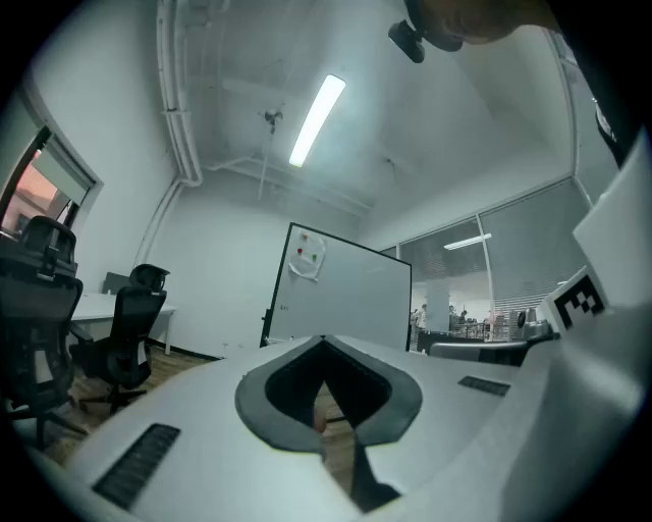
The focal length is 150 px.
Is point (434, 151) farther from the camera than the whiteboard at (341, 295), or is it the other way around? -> Point (434, 151).
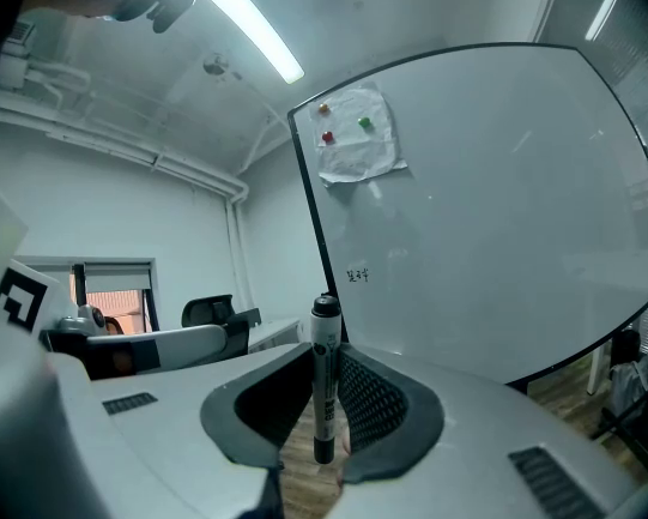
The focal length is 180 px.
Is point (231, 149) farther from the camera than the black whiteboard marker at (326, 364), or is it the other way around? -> Point (231, 149).
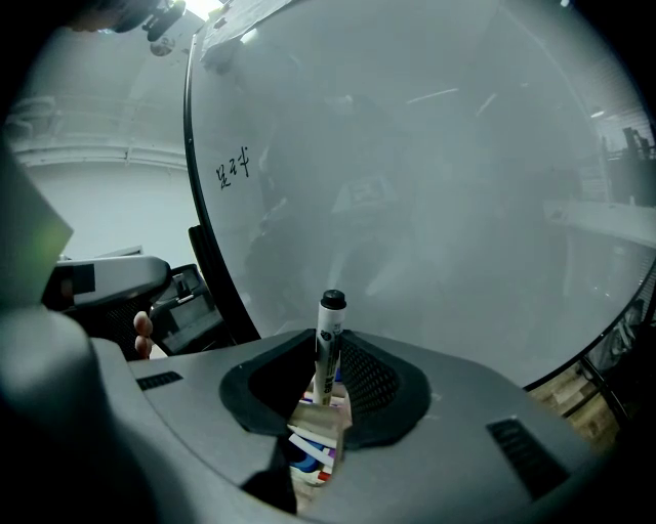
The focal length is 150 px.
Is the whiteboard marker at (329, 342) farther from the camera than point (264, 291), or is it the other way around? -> Point (264, 291).
